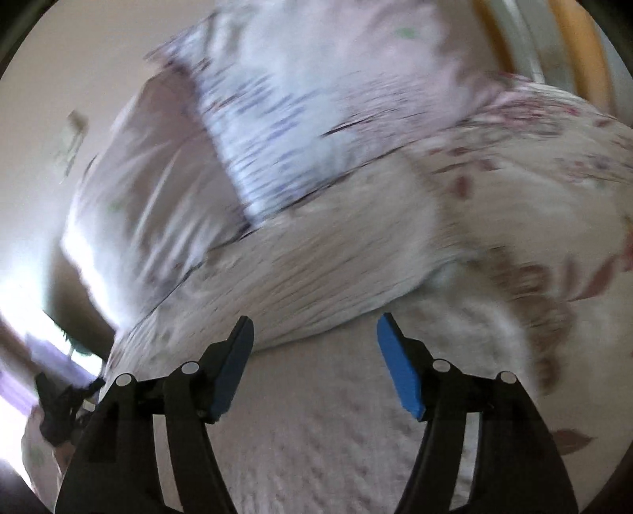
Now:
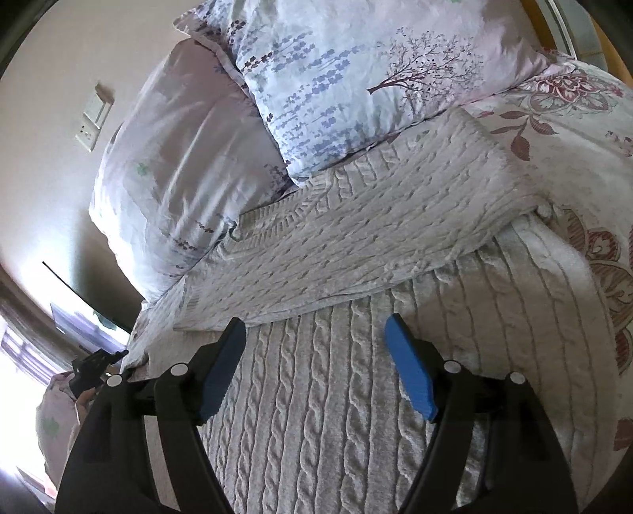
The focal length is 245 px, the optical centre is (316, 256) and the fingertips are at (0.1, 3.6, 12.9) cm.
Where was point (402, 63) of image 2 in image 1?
[356, 107]
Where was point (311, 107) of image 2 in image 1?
[271, 151]
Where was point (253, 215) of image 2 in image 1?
[218, 253]
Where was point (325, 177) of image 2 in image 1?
[283, 219]
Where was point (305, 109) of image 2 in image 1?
[265, 153]
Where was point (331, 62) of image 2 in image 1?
[290, 106]
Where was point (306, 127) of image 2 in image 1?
[265, 170]
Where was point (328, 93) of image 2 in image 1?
[287, 136]
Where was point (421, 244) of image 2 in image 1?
[361, 289]
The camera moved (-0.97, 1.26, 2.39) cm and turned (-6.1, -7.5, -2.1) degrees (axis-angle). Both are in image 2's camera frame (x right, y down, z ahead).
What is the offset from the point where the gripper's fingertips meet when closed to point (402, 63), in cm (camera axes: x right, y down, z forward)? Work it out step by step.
Same point in image 1: (356, 107)
Lens distortion: too large to triangulate
Depth ~ 18.4 cm
Right of the camera ~ 9.0 cm
Down from the camera ~ -20.2 cm
From the fingertips = (right, down, depth) - fingertips = (9.0, -20.2, 18.4) - (0.1, 3.6, 12.9) = (8.9, -23.8, 5.5) cm
Between the fingers? no
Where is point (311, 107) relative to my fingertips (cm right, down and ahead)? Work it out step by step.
Same point in image 1: (271, 151)
Lens distortion: too large to triangulate
Depth ~ 24.7 cm
Right of the camera ~ -0.5 cm
Down from the camera ~ -17.4 cm
From the fingertips = (right, down, depth) - fingertips = (-0.5, -17.4, 24.7) - (0.1, 3.6, 12.9) = (-0.6, -21.0, 11.8) cm
Between the fingers? no
